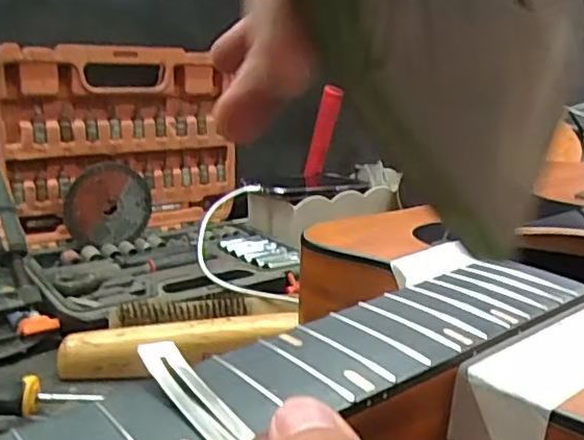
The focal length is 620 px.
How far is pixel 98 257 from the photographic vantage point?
60.9 cm

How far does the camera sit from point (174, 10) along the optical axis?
67.3cm

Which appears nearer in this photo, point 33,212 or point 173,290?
point 173,290

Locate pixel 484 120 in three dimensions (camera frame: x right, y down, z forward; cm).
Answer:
(5.2, -2.7, 16.8)

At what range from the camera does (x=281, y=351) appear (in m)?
0.227

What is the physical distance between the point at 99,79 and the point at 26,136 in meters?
0.088

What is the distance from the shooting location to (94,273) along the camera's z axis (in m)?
0.558

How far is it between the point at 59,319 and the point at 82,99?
24.6cm

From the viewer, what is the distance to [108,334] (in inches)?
17.15

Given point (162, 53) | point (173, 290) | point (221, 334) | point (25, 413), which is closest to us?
point (25, 413)

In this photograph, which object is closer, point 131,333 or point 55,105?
point 131,333

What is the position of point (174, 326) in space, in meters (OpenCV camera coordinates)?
(-0.084, 0.076, 0.443)

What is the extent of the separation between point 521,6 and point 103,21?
535mm

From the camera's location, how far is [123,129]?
2.101 feet

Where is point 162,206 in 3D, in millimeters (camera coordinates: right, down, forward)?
(-142, -14, 688)

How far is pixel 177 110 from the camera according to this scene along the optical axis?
676 mm

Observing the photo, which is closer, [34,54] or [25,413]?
[25,413]

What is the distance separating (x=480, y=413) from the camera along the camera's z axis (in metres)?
0.229

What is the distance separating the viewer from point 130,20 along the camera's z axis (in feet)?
2.107

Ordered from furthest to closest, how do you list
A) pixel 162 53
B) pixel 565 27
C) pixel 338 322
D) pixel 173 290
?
pixel 162 53 → pixel 173 290 → pixel 338 322 → pixel 565 27

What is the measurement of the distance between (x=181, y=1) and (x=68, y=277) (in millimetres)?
326

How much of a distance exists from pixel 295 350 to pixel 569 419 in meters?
0.096

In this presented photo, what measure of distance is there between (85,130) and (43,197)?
3.05 inches
